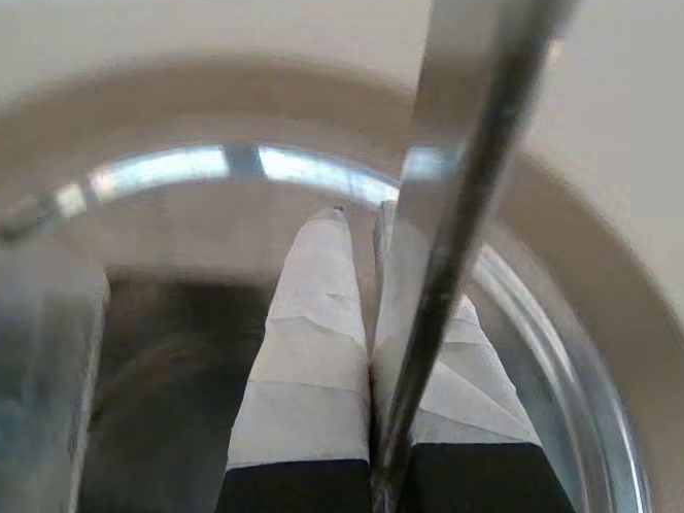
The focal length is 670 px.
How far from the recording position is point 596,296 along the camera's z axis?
0.795 feet

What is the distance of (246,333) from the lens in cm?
23.0

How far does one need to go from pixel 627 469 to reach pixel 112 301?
7.03 inches

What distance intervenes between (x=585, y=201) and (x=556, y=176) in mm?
14

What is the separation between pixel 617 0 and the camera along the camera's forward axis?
0.297 metres

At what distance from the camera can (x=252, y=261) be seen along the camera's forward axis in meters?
0.235

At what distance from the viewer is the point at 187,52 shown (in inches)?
10.37

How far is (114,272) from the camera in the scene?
0.745 feet

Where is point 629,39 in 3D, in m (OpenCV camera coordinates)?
(0.121, -0.092, 0.291)

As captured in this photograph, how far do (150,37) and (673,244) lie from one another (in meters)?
0.217

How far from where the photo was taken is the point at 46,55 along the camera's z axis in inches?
10.07

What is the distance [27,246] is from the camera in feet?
0.738

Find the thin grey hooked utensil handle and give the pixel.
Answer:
(467, 146)

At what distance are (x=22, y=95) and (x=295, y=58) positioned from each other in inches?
4.17

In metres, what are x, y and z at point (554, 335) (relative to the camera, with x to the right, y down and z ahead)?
(0.072, 0.027, 0.233)
